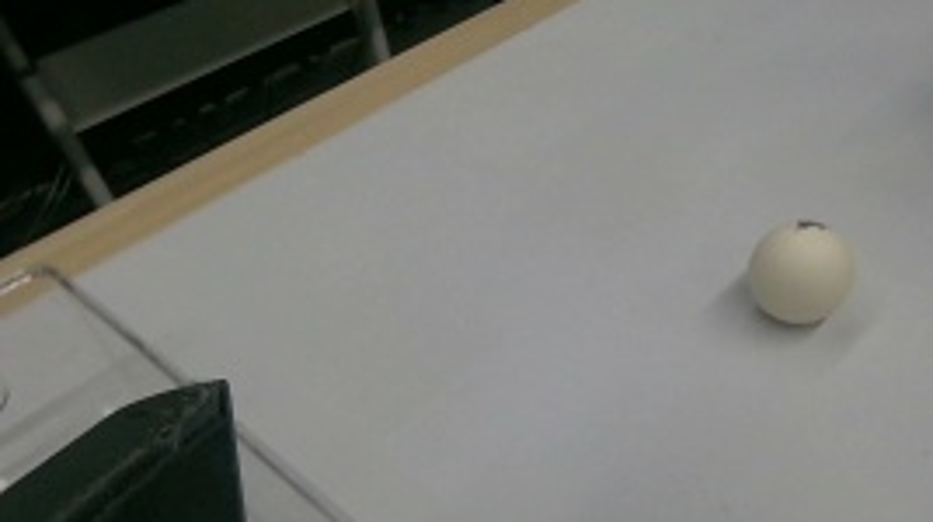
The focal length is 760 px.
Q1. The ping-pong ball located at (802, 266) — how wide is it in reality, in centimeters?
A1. About 3.7 cm across.

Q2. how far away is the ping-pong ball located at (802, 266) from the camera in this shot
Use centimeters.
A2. Roughly 28.4 cm from the viewpoint.

